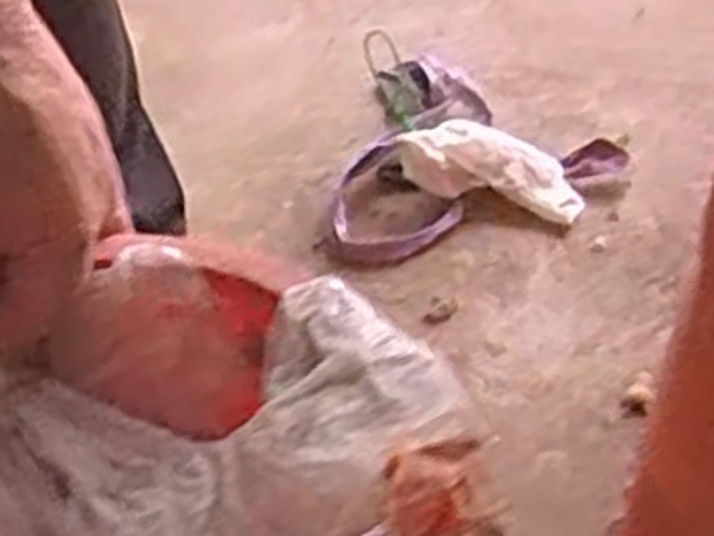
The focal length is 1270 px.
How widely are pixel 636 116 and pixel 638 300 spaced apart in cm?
16.2

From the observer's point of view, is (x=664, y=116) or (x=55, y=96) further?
(x=664, y=116)

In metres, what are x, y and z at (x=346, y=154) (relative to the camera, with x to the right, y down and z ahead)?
(-0.006, -0.068, 0.768)

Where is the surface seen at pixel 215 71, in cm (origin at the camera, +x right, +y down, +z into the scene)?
(-9.3, -12.8, 83.9)

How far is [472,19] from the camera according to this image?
879 mm

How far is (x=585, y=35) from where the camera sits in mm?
861

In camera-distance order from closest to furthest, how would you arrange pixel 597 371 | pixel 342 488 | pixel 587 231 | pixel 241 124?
pixel 342 488, pixel 597 371, pixel 587 231, pixel 241 124

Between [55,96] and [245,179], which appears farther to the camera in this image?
[245,179]

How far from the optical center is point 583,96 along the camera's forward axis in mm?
810

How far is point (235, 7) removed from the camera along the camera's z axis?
88.6 centimetres

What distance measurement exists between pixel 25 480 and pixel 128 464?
0.04 m

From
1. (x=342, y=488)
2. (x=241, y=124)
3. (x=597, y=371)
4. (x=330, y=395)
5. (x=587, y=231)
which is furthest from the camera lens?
(x=241, y=124)

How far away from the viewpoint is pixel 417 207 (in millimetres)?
743

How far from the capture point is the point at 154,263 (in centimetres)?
38.1

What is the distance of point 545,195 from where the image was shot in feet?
2.41

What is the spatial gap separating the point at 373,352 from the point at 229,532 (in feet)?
0.21

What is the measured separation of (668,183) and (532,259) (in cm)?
12.2

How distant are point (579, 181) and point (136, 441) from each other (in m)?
0.44

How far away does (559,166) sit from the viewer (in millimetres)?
748

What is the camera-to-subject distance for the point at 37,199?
0.35 meters

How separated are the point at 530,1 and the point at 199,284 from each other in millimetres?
569

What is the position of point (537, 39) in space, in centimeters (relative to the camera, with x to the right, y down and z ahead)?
(11.9, -15.1, 85.2)

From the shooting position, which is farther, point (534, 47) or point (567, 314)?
point (534, 47)
